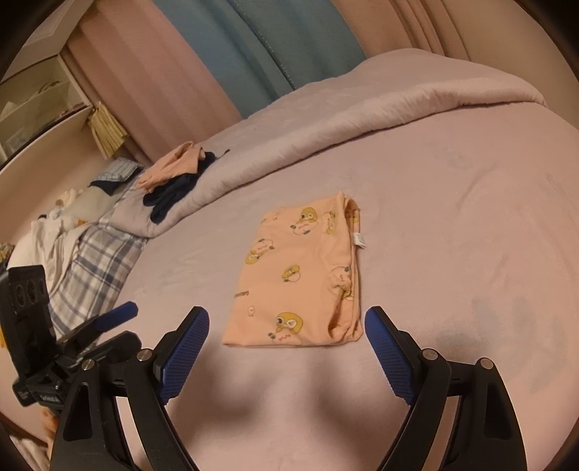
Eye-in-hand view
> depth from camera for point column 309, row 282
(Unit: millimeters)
207 millimeters
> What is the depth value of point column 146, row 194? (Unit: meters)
0.614 meters
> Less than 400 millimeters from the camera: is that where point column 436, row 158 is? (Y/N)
Y
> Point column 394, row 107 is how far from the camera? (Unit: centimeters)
34.5 centimeters
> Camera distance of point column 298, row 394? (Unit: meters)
0.166 meters
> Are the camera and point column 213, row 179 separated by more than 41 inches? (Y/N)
N
